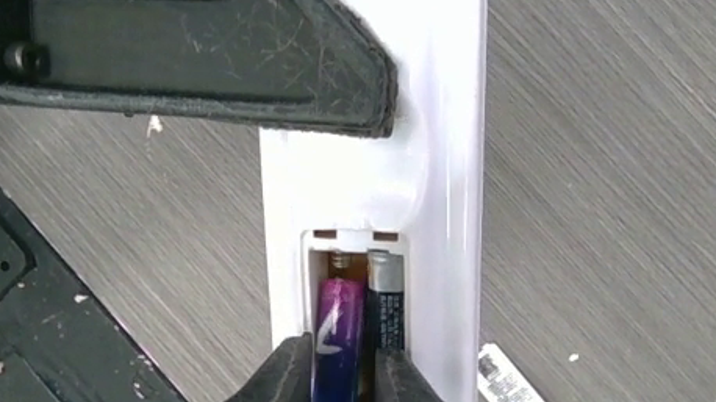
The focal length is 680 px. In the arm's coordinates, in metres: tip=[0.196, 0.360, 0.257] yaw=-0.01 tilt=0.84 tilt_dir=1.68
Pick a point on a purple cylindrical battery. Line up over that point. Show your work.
Purple cylindrical battery: at (338, 349)
Where the gripper would land: (340, 357)
Gap right in the image ≈ 0.001 m
Gap up in the image ≈ 0.003 m
Image right, in the arm's axes = (cos(yaw), sin(yaw)) = (cos(-0.01), sin(-0.01)) = (1.000, -0.010)
Image up, in the arm's axes = (-sin(yaw), cos(yaw)) = (0.010, 1.000)
Move = gap right × image right + gap up × image up = 0.001 × (1.000, -0.010) + 0.003 × (0.010, 1.000) = (0.001, 0.003) m
Target = tip + move = (0.196, 0.360) + (0.001, 0.003) = (0.197, 0.363) m
Distance to move = √(0.001² + 0.003²) = 0.003 m
Lined up before the move (within 0.02 m)? 0.003 < 0.02, so yes
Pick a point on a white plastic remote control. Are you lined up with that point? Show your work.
White plastic remote control: at (441, 107)
Where the gripper would land: (340, 357)
Gap right in the image ≈ 0.021 m
Gap up in the image ≈ 0.052 m
Image right, in the arm's axes = (cos(yaw), sin(yaw)) = (cos(-0.01), sin(-0.01)) = (1.000, -0.010)
Image up, in the arm's axes = (-sin(yaw), cos(yaw)) = (0.010, 1.000)
Move = gap right × image right + gap up × image up = 0.021 × (1.000, -0.010) + 0.052 × (0.010, 1.000) = (0.022, 0.052) m
Target = tip + move = (0.196, 0.360) + (0.022, 0.052) = (0.218, 0.412) m
Distance to move = √(0.022² + 0.052²) = 0.056 m
Lined up (within 0.02 m)? 0.056 ≥ 0.02, so no
